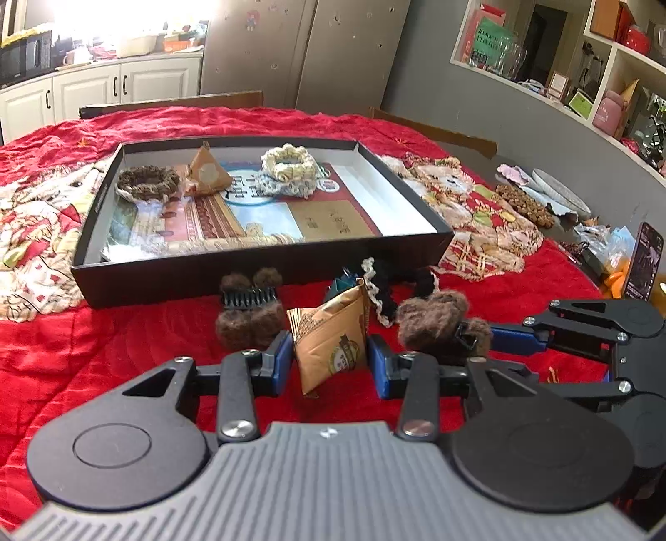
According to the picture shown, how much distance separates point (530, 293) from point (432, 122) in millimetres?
1209

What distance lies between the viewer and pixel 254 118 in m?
0.512

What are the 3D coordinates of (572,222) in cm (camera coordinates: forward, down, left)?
(60.5, -10.7, -61.7)

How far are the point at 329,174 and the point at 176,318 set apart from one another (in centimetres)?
26.7

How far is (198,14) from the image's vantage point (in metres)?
1.239

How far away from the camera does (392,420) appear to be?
0.566ft

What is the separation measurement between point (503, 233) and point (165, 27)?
6.532 feet

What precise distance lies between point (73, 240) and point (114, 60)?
162.0 cm

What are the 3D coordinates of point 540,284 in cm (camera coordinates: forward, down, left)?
(32.5, 2.5, -26.5)

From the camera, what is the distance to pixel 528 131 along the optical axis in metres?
0.842

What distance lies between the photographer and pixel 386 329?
0.224 m

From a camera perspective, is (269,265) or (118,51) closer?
(269,265)

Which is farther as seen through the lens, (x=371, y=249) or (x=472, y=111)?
(x=472, y=111)

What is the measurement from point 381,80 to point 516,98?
2.450 feet

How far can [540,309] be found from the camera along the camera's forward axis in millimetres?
287

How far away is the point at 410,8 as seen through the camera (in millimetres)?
1178

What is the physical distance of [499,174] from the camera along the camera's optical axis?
0.689 metres

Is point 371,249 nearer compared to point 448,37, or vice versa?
point 371,249

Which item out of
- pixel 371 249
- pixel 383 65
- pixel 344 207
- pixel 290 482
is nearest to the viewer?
pixel 290 482

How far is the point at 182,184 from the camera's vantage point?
0.995 ft

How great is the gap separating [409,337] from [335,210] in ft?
0.640

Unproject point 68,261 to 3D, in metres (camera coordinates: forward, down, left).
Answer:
(0.194, -0.003, 0.224)

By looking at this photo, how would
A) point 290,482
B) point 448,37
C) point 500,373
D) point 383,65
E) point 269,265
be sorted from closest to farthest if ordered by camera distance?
1. point 290,482
2. point 500,373
3. point 269,265
4. point 448,37
5. point 383,65
